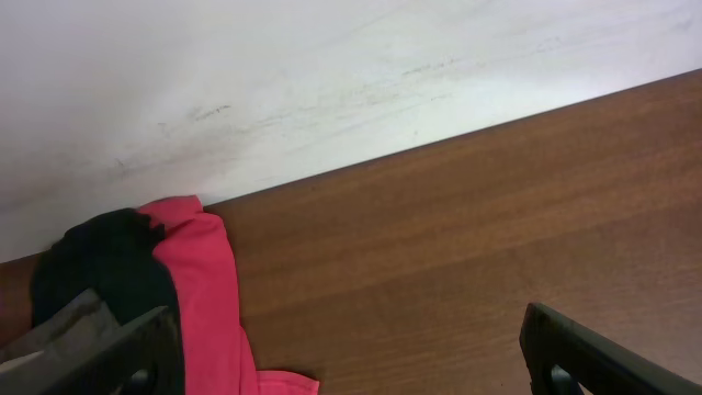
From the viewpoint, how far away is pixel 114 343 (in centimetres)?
7.2

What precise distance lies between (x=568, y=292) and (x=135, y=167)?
1.530 ft

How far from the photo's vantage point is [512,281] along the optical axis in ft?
1.25

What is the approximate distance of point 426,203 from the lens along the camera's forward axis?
1.397ft

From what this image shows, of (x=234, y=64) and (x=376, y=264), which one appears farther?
(x=376, y=264)

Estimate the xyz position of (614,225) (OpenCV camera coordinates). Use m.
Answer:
(0.285, 0.029, 0.383)

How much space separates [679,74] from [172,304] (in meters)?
0.67

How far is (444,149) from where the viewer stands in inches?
17.52

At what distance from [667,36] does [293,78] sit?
37.6cm

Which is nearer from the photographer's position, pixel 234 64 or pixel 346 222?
pixel 234 64

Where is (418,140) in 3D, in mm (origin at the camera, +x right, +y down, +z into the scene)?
(82, -71, 440)

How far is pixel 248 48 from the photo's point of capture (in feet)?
0.85

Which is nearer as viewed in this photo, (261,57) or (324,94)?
(261,57)

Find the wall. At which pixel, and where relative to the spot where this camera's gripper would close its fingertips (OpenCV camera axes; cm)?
[329, 77], offset (-1.8, -13.7, 20.9)

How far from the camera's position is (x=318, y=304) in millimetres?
406

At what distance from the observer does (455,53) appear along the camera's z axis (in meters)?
0.31

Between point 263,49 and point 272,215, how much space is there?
23.4 cm

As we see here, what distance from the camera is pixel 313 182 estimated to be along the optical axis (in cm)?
45.9
